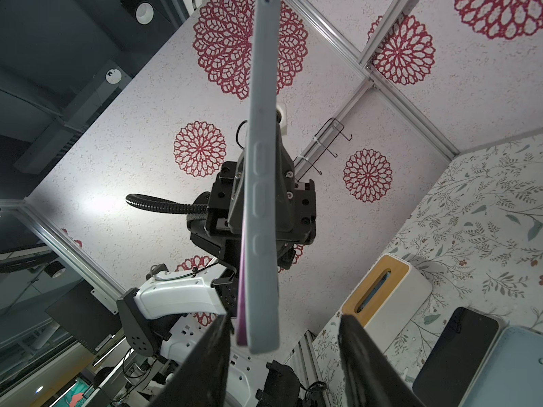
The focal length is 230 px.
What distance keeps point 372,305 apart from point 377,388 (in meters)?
0.471

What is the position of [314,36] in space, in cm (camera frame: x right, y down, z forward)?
(14.9, -53.3, 76.1)

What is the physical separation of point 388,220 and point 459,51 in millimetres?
472

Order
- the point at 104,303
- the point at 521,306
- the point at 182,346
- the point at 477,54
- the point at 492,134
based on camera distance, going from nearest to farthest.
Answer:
the point at 521,306 < the point at 182,346 < the point at 477,54 < the point at 492,134 < the point at 104,303

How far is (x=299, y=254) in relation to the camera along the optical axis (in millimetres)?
761

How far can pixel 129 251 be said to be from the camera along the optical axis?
29.61 inches

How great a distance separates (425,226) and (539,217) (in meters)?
0.246

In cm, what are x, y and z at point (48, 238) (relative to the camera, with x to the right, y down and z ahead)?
(-66.4, 9.8, 72.7)

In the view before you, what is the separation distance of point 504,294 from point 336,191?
1.596ft

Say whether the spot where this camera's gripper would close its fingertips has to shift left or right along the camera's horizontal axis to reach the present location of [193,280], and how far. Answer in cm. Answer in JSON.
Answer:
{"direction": "left", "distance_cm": 12.5}

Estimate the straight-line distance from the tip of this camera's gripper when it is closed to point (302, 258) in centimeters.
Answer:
68.3

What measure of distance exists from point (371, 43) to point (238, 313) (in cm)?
79.9

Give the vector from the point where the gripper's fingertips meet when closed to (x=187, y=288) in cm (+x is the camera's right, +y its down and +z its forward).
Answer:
(-13.4, 7.1, 26.3)

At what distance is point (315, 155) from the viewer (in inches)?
29.03

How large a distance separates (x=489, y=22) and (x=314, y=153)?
475mm

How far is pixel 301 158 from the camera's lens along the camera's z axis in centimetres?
73.0

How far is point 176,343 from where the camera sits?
1.358ft

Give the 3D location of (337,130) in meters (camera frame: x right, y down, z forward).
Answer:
(0.220, -0.226, 0.737)

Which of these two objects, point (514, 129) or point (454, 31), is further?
point (514, 129)

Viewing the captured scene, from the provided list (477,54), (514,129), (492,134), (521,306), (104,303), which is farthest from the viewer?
(104,303)

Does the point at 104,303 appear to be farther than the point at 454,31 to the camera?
Yes

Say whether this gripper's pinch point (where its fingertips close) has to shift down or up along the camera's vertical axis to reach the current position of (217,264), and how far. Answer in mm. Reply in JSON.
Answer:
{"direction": "down", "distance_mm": 41}

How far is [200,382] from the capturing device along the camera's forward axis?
64 millimetres

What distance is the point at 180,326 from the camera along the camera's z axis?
42.7 cm

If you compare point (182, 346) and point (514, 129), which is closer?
point (182, 346)

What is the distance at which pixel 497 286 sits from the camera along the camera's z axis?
1.113 feet

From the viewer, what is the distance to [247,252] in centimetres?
7.4
